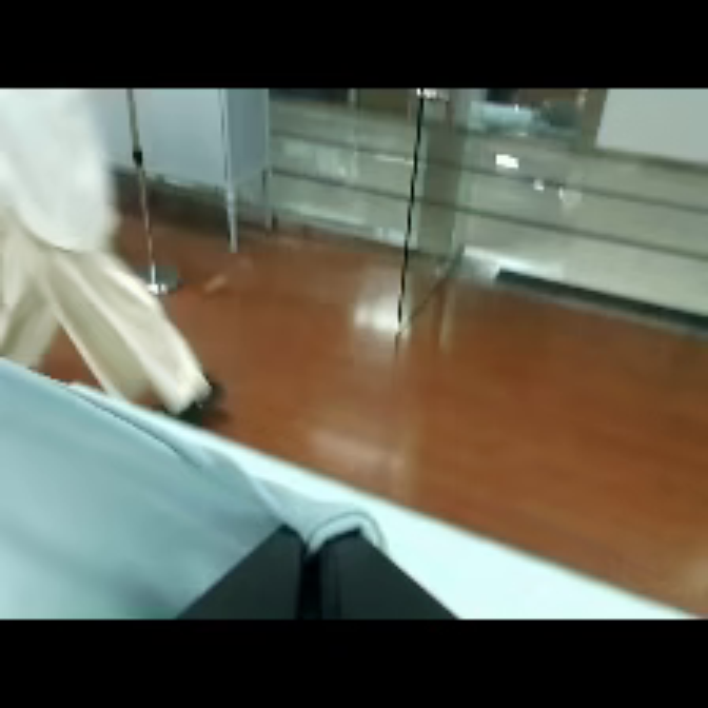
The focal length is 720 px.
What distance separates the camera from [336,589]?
0.515 ft

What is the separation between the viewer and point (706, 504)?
223.5cm

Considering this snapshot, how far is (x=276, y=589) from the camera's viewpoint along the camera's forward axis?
0.146 m

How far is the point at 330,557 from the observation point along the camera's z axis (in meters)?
0.172
